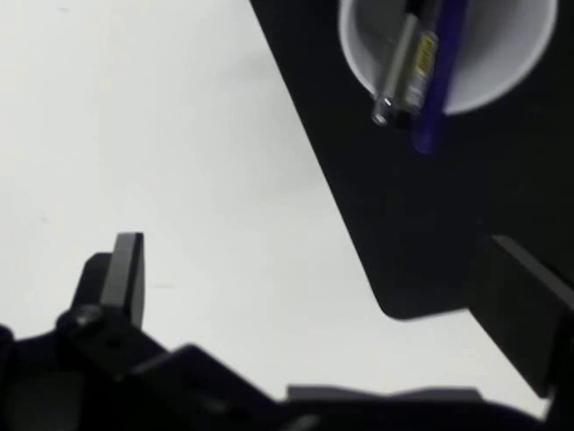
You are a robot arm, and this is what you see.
<question>From the camera's point of view, how much farther is the spot at pixel (516,396) than the spot at pixel (202,137)? [centimeters] No need to be exact. Don't use digits.</question>
<answer>Eleven centimetres.</answer>
<question>Compared with the spot at pixel (116,276), is the spot at pixel (293,42) closer to the camera? Yes or no?</question>
<answer>No.</answer>
<question>is the spot at pixel (31,145) further away than 70 centimetres from cam
Yes or no?</question>
<answer>No.</answer>
<question>The spot at pixel (31,145) and the spot at pixel (516,396): distance? [centimeters] No need to be exact. Don't use digits.</question>
<answer>Forty-four centimetres.</answer>
<question>Estimate, in the real 3D scene, the distance from the spot at pixel (519,190) to the spot at pixel (134,3). [centimeters] No need to be exact. Don't use digits.</question>
<answer>Twenty-eight centimetres.</answer>
<question>What distance separates the spot at pixel (293,42) from the spot at pixel (202,137)? [centimeters] No need to be exact. Don't use digits.</question>
<answer>Nine centimetres.</answer>
<question>Find the distance between the spot at pixel (134,3) and the camera. [centimeters] No need to be exact. Don't use digits.</question>
<answer>Thirty-seven centimetres.</answer>
<question>the depth at the spot at pixel (519,190)? [centimeters] No need to be exact. Don't use digits.</question>
<answer>Forty-three centimetres.</answer>
